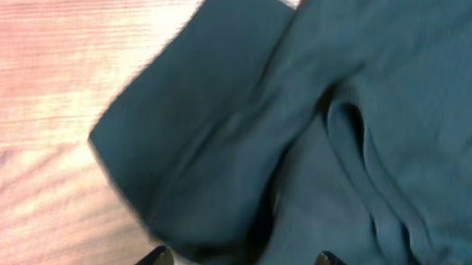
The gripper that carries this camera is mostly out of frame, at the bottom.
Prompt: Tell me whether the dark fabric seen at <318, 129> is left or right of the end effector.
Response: right

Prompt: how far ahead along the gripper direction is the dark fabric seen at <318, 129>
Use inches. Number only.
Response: 4.6

